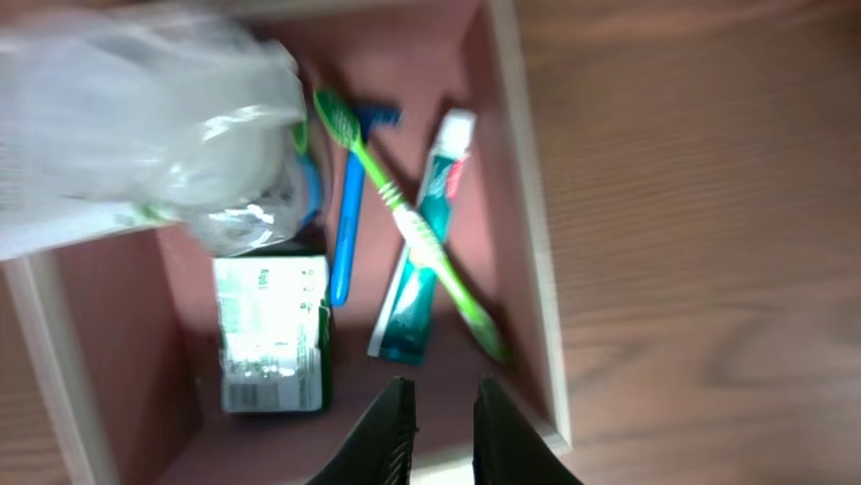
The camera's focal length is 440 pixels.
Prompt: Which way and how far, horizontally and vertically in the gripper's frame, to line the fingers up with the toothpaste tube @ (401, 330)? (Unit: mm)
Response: left: 18 millimeters, down: 85 millimeters

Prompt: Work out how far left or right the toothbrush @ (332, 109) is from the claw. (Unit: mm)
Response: left: 50 millimeters

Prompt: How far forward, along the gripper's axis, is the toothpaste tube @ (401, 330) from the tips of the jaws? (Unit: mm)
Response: about 135 millimeters

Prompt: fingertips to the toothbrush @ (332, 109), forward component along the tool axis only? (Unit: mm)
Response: about 154 millimeters

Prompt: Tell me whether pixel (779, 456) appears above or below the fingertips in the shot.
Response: below

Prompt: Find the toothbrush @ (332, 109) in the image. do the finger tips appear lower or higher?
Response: lower

